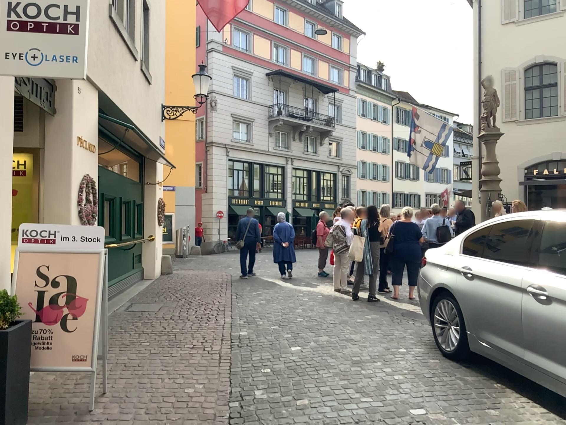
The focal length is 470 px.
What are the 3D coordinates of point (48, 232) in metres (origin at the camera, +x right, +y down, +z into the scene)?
(-1.80, 0.15, 3.69)

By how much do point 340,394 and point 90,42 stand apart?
10.7ft

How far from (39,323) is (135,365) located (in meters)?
1.15

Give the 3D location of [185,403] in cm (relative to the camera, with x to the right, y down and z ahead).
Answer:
(-72, 147, 366)

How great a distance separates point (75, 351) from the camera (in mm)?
3486

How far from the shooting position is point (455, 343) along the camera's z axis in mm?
4453

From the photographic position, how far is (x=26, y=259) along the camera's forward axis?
3580mm

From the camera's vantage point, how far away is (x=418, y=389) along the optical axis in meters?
3.78

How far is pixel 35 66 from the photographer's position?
3.33m

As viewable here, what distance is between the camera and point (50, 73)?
335cm

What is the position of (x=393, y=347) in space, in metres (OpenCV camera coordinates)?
(1.21, 1.42, 4.96)

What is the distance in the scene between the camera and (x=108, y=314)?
12.5ft

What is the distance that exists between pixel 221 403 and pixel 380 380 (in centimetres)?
135

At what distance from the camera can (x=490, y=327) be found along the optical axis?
152 inches

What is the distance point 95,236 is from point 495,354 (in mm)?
3358

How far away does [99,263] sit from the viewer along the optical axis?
11.9 feet
